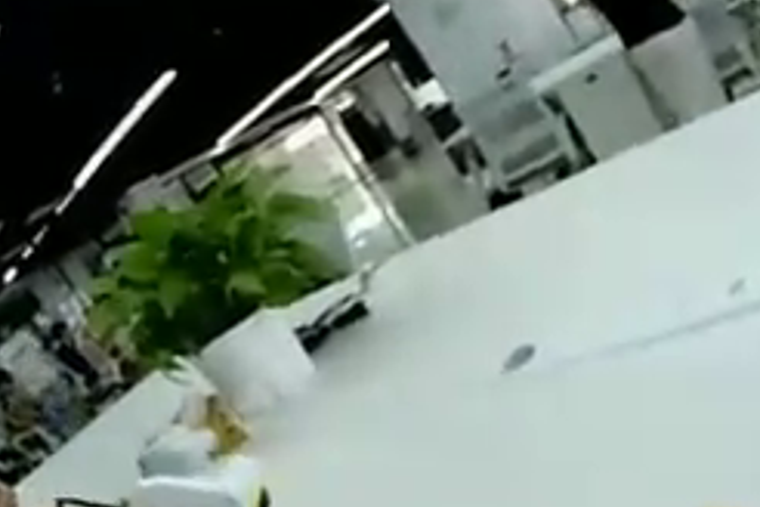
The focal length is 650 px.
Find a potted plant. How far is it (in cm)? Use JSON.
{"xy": [208, 270], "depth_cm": 84.0}
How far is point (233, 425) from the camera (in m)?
0.826
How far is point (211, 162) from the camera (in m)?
5.478
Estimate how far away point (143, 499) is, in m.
0.313
